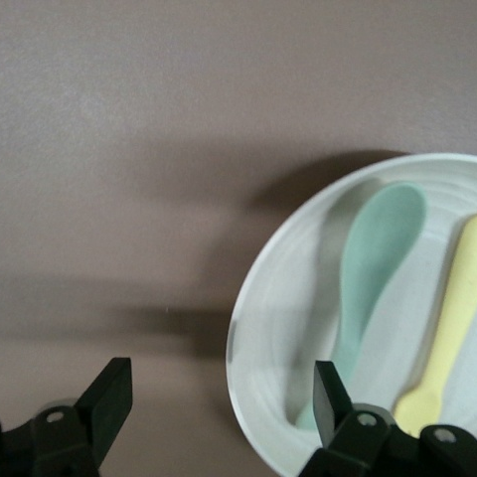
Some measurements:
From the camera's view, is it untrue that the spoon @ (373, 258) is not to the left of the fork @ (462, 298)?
Yes.
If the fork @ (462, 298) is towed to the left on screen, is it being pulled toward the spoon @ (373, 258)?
Yes.
